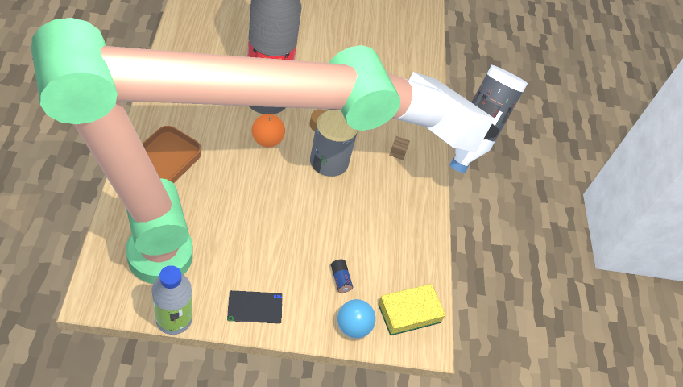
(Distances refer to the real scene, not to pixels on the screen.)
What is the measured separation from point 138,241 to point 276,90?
323mm

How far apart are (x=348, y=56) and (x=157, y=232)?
373mm

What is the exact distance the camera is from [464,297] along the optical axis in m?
2.033

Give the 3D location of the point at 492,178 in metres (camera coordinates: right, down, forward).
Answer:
(0.499, -0.049, 2.319)

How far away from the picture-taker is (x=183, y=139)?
1299mm

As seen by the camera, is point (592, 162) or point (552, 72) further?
point (552, 72)

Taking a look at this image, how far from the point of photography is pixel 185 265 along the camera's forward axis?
1.122 m

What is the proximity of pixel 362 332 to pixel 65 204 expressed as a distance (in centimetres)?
125.4

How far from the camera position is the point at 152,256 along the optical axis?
1.095 metres

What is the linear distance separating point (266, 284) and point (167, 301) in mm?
200

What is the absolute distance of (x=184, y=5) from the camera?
1.520 m

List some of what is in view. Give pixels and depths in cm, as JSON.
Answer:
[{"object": "bottle", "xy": [172, 301], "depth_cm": 99.9}, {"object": "battery", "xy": [341, 276], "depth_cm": 115.5}]

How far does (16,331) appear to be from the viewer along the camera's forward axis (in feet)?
5.817

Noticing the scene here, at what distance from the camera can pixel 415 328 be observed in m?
1.142

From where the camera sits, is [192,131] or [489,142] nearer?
[489,142]

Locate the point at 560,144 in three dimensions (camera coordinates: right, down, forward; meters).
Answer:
(0.770, -0.171, 2.460)

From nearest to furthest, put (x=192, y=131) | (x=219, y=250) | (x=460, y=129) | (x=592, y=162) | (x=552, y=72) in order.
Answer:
(x=460, y=129)
(x=219, y=250)
(x=192, y=131)
(x=592, y=162)
(x=552, y=72)

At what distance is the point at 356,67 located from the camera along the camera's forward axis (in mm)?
944
